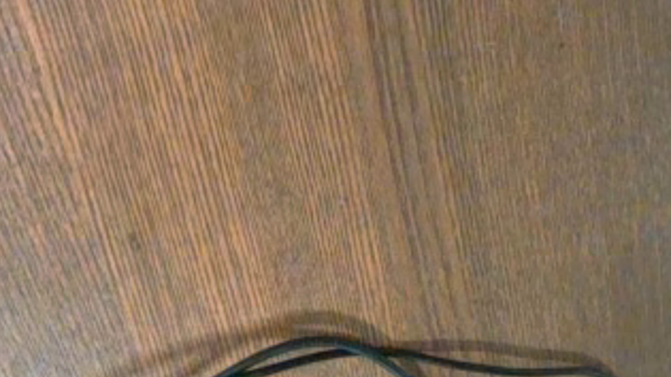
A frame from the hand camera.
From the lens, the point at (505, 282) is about 284 millimetres away.
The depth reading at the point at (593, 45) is 281 millimetres.
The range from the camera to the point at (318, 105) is 245 millimetres.
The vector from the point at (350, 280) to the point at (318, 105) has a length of 66 millimetres.
